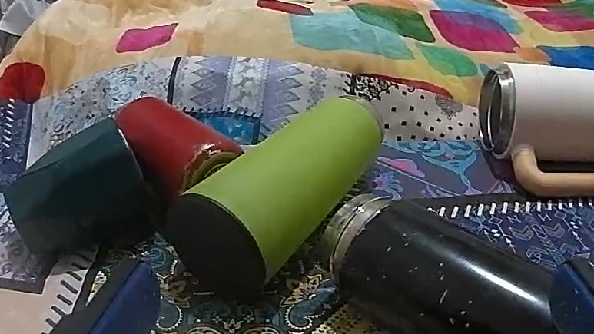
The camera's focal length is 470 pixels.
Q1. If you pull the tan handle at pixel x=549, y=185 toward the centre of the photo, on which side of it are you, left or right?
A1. left

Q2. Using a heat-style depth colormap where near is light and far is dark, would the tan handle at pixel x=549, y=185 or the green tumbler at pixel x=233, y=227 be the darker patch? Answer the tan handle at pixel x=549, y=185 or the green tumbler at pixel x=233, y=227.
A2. the tan handle

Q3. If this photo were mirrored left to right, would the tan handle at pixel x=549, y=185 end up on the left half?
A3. yes

